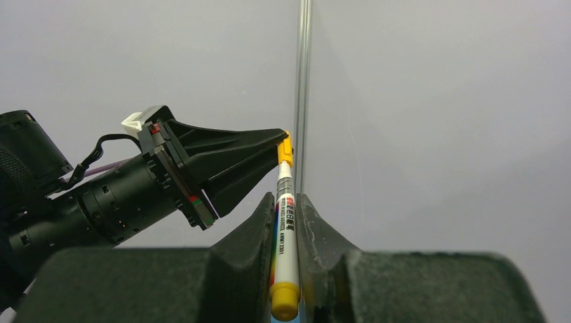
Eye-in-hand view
<question>please estimate depth for the point at (380, 52)
Measure in mm.</question>
<answer>737</answer>
<question>Check whether the distance from the camera to the point at (117, 179) is below 90 millimeters.</question>
<answer>No.</answer>
<question>Does the point at (549, 284) lie beyond 400 millimeters of the camera?</question>
<answer>Yes.</answer>
<question>Taking depth into account, what's the distance between the point at (117, 179) and the point at (126, 60), in mm?</question>
<answer>501</answer>
<question>How much more distant than the point at (126, 60) is the point at (361, 194), in mm?</question>
<answer>201</answer>
<question>what is distance between the point at (549, 284) and the point at (361, 194)
Measure in mm.</question>
<answer>420</answer>
